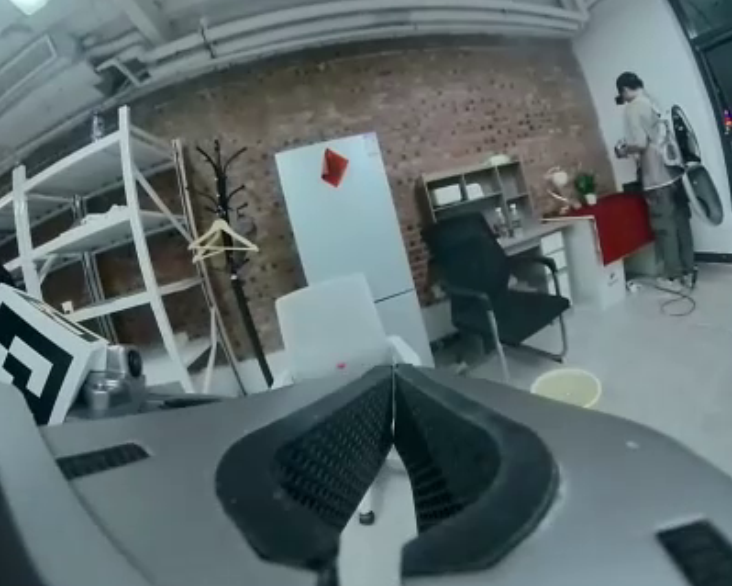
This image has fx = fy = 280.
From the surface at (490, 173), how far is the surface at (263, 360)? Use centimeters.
204 centimeters

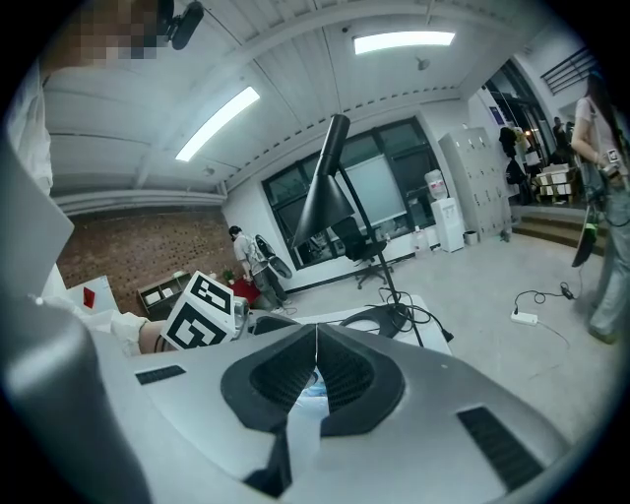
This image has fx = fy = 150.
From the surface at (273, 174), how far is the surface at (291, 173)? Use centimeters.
43 centimeters

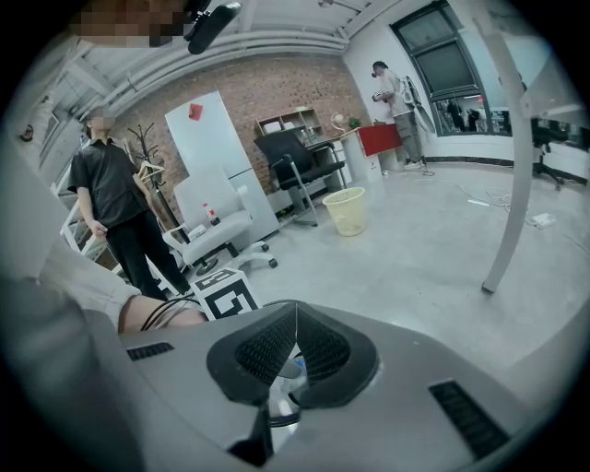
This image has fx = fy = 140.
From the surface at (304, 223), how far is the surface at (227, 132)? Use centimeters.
107 centimeters

